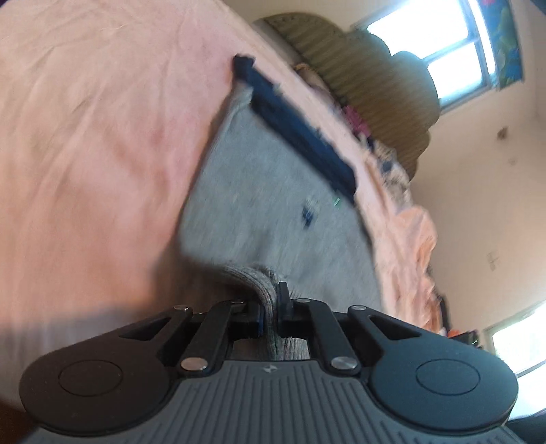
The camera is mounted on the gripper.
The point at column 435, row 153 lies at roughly 79.5 inches from the camera.
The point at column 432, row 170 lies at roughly 86.5 inches from the camera.
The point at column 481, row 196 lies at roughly 70.3 inches from the camera.
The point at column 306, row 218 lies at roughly 12.5 inches from the camera.
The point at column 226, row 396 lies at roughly 1.9 inches from the camera.
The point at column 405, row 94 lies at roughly 60.2 inches from the camera.
